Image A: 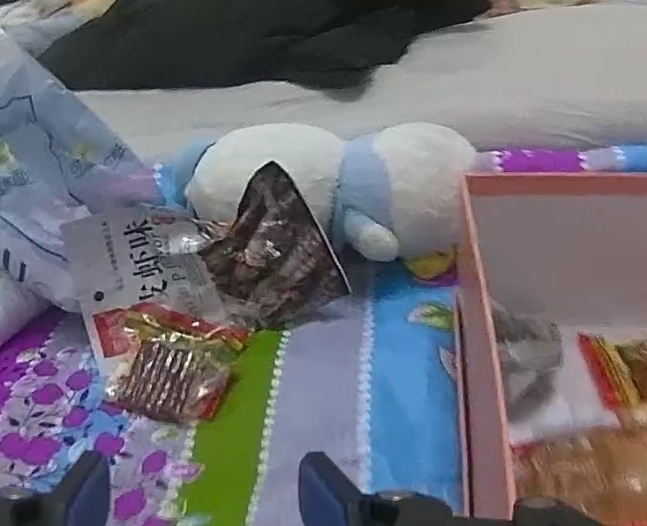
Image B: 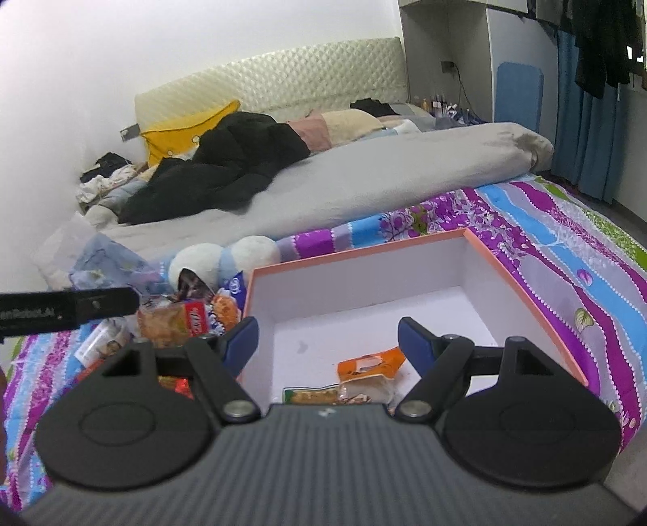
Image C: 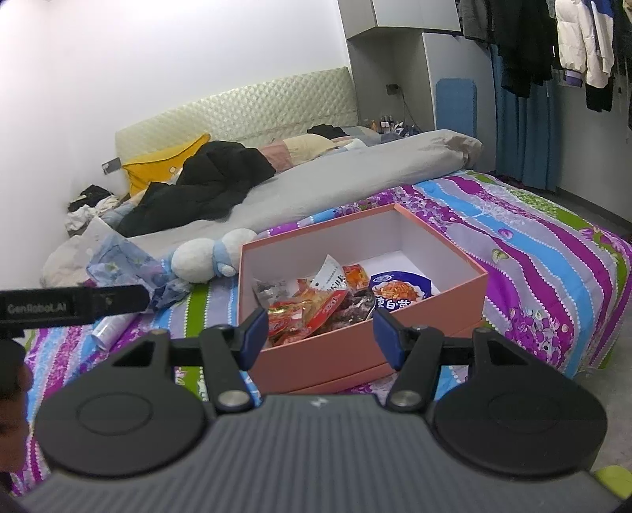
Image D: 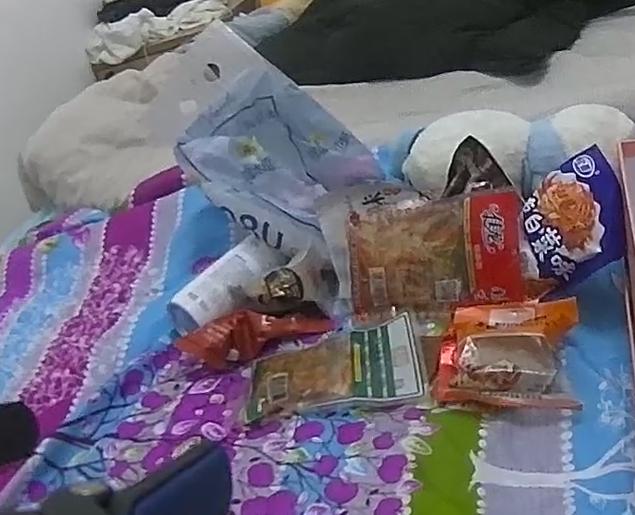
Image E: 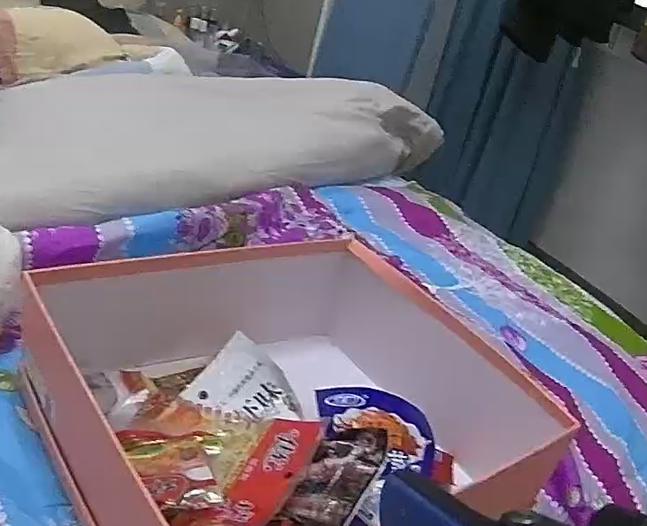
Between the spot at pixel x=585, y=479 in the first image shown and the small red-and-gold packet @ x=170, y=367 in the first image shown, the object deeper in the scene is the small red-and-gold packet @ x=170, y=367 in the first image shown.
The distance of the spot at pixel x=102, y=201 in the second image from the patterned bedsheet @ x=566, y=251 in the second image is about 144.7 cm.
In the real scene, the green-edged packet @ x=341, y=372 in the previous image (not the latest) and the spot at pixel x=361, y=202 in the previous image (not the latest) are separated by 16.4 cm, point to point.
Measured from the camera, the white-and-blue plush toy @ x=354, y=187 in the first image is 47.3 cm away.
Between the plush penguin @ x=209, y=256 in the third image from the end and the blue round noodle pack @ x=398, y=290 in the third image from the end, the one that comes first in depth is the blue round noodle pack.
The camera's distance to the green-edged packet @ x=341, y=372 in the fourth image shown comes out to 53.8 cm.
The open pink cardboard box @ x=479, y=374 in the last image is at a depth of 55.3 cm.
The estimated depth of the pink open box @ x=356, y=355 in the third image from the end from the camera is 33.8 cm.
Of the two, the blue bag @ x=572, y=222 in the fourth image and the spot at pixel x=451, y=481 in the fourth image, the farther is the blue bag @ x=572, y=222 in the fourth image.
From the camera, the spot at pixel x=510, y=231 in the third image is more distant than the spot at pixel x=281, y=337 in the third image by 17.8 cm.
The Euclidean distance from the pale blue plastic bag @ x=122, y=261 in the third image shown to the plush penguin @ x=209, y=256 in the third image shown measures 23.7 cm.
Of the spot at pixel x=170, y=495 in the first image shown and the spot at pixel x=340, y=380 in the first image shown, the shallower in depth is the spot at pixel x=170, y=495 in the first image shown.
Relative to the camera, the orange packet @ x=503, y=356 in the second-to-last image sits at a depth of 45.9 cm.
